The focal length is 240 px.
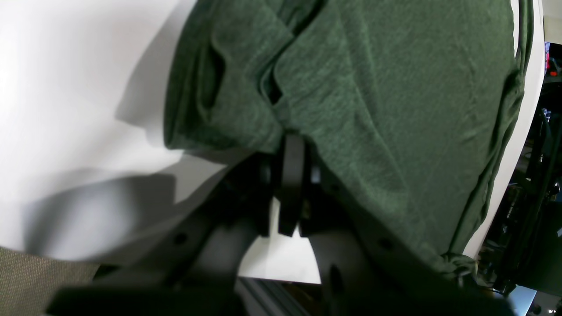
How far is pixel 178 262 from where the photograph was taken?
56 mm

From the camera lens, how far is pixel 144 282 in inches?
1.99

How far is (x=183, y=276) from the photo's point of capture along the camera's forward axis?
0.055m

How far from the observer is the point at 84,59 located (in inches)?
3.00

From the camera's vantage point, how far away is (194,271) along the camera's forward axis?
0.057m

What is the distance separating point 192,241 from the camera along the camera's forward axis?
6.2 centimetres

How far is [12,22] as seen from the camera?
64mm

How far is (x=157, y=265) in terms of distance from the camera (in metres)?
0.054

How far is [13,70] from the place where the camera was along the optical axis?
0.067m
